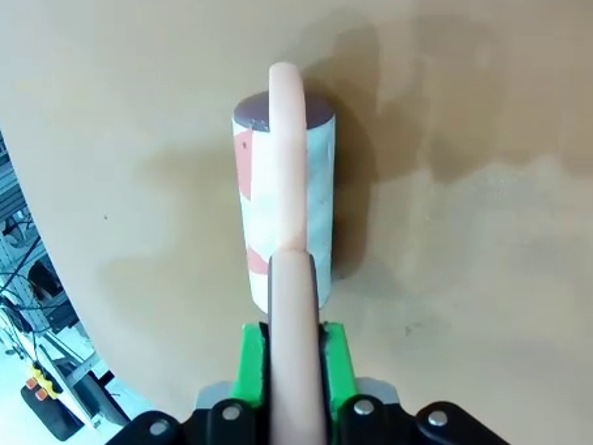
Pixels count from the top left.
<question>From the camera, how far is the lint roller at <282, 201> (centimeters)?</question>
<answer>The lint roller at <282, 201> sits about 16 centimeters away.</answer>
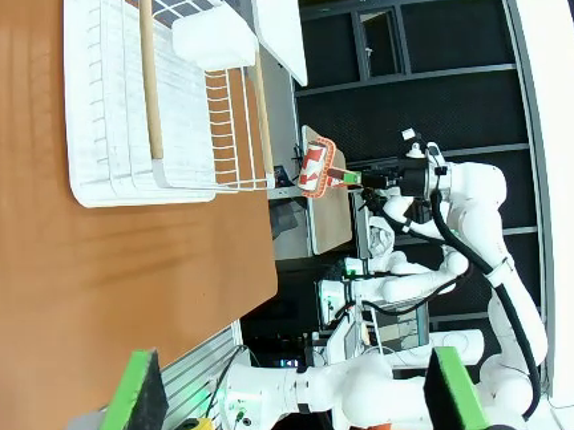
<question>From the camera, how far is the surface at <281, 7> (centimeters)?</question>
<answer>The surface at <281, 7> sits about 172 centimeters away.</answer>
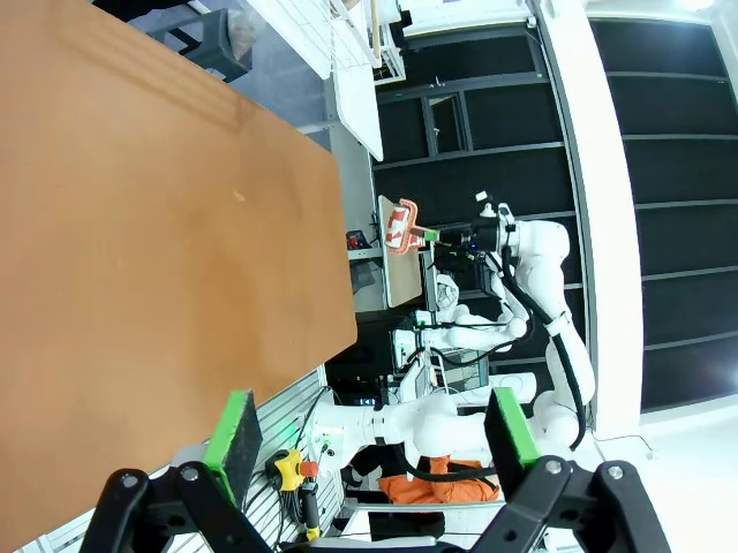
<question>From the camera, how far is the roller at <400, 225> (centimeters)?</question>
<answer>The roller at <400, 225> sits about 103 centimeters away.</answer>
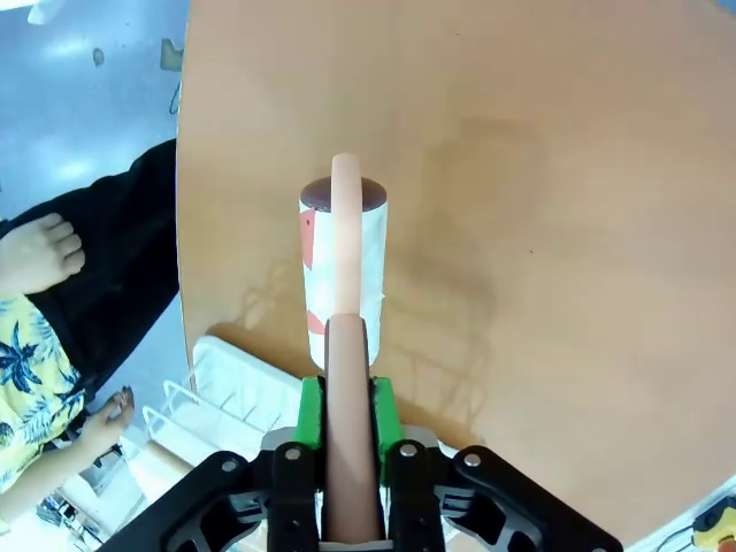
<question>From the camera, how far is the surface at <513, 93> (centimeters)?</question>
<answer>The surface at <513, 93> sits about 20 centimeters away.</answer>
